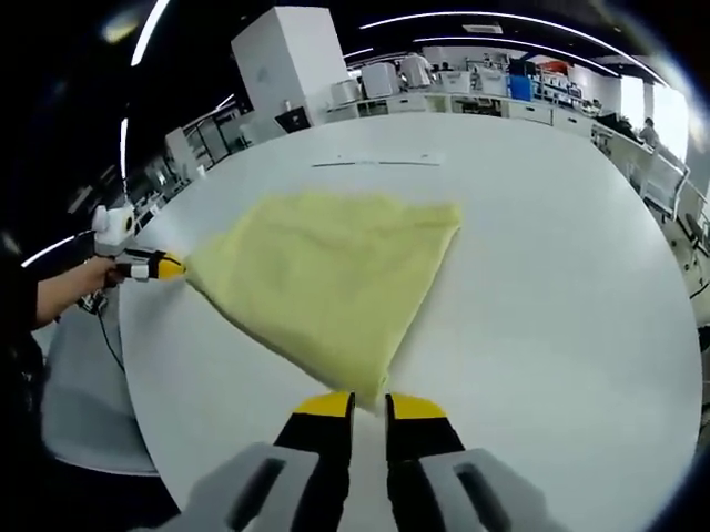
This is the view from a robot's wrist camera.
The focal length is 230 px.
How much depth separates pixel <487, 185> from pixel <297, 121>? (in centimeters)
181.5
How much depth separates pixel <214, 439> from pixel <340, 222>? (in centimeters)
14.4
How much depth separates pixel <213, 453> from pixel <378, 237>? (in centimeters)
11.5
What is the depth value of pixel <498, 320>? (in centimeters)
14.8
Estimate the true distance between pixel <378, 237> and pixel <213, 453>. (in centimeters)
25.3
